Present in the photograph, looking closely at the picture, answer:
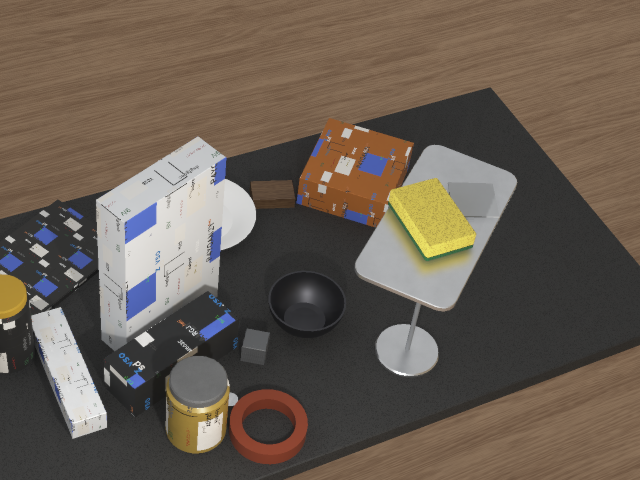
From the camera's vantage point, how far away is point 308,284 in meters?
1.949

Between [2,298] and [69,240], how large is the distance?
27.0 cm

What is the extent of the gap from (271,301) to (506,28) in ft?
7.255

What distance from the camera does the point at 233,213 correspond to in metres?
2.063

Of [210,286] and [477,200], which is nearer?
[477,200]

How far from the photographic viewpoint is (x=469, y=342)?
76.36 inches

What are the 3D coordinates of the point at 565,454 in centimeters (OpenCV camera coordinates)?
(55.4, 48.4, 285.7)

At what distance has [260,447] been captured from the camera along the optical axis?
68.77 inches

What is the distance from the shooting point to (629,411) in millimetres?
2956

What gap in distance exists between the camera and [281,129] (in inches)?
137.04

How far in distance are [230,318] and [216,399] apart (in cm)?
18.5

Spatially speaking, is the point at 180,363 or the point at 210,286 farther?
the point at 210,286

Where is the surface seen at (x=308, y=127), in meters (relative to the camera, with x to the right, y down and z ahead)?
(-0.032, -0.311, 3.497)

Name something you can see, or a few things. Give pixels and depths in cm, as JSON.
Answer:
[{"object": "box", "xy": [68, 373], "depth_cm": 178.0}, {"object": "book", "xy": [51, 255], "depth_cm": 195.9}]

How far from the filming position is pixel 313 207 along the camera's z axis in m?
2.094

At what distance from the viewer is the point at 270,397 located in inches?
71.04

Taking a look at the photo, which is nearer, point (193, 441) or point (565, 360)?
point (193, 441)

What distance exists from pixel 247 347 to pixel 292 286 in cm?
14.5
